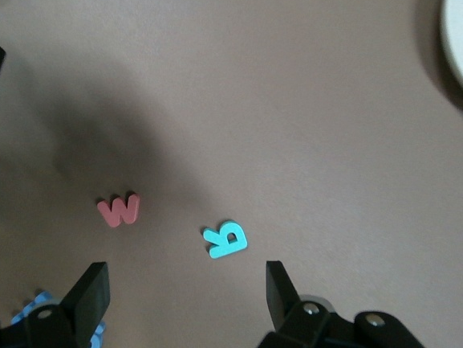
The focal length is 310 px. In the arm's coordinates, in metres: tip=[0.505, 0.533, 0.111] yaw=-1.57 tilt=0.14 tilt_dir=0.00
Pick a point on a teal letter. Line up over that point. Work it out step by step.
Teal letter: pixel (225, 239)
Spot straight below the gripper: (194, 226)
Gap right in the image ≈ 0.026 m
Gap up in the image ≈ -0.011 m
Image right, in the arm's axes = (cos(yaw), sin(yaw)) = (cos(-1.57), sin(-1.57)) = (0.001, -1.000)
Image up, in the arm's axes = (-sin(yaw), cos(yaw)) = (1.000, 0.001)
Move = gap right × image right + gap up × image up = 0.026 × (0.001, -1.000) + (-0.011) × (1.000, 0.001) = (-0.011, -0.026) m
New position = tip + move = (0.505, 0.533) + (-0.011, -0.026) = (0.494, 0.507) m
Distance to move = √((-0.011)² + (-0.026)²) = 0.028 m
Lined up already (within 0.02 m)? 0.028 ≥ 0.02, so no
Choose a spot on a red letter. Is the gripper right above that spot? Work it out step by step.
Red letter: pixel (119, 208)
Spot straight below the gripper: (194, 226)
Gap right in the image ≈ -0.066 m
Gap up in the image ≈ 0.018 m
Image right, in the arm's axes = (cos(yaw), sin(yaw)) = (cos(-1.57), sin(-1.57)) = (0.001, -1.000)
Image up, in the arm's axes = (-sin(yaw), cos(yaw)) = (1.000, 0.001)
Move = gap right × image right + gap up × image up = -0.066 × (0.001, -1.000) + 0.018 × (1.000, 0.001) = (0.018, 0.066) m
New position = tip + move = (0.505, 0.533) + (0.018, 0.066) = (0.523, 0.599) m
Distance to move = √(0.018² + 0.066²) = 0.068 m
Lined up (within 0.02 m)? 0.068 ≥ 0.02, so no
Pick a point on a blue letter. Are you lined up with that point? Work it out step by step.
Blue letter: pixel (37, 299)
Spot straight below the gripper: (194, 226)
Gap right in the image ≈ -0.138 m
Gap up in the image ≈ -0.060 m
Image right, in the arm's axes = (cos(yaw), sin(yaw)) = (cos(-1.57), sin(-1.57)) = (0.001, -1.000)
Image up, in the arm's axes = (-sin(yaw), cos(yaw)) = (1.000, 0.001)
Move = gap right × image right + gap up × image up = -0.138 × (0.001, -1.000) + (-0.060) × (1.000, 0.001) = (-0.060, 0.138) m
New position = tip + move = (0.505, 0.533) + (-0.060, 0.138) = (0.445, 0.671) m
Distance to move = √((-0.060)² + 0.138²) = 0.150 m
Lined up (within 0.02 m)? 0.150 ≥ 0.02, so no
